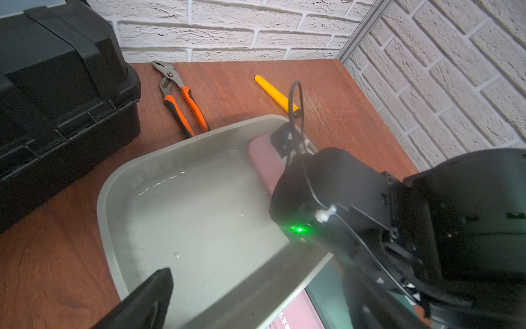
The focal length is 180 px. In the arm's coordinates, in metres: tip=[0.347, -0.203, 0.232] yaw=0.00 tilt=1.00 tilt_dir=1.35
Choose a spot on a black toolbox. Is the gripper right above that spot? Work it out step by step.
Black toolbox: at (70, 85)
Where the gripper would land: (212, 274)
Offset right in the picture: about -0.169 m
Offset up in the picture: about 0.153 m
Picture right, in the arm's axes = (cos(yaw), sin(yaw)) = (cos(0.00), sin(0.00)) = (1.000, 0.000)
Picture up, in the arm's axes = (-sin(yaw), cos(yaw)) = (0.000, 1.000)
Move = offset right * picture right + offset up * picture up = -0.169 * (1.000, 0.000) + 0.153 * (0.000, 1.000) = (-0.169, 0.153) m
Goal = tip + move = (0.347, -0.203) + (-0.169, 0.153) = (0.178, -0.050) m
Length of the move = sqrt((-0.169)^2 + 0.153^2) = 0.228 m
Lined up (within 0.02 m)? 0.228 >= 0.02, so no
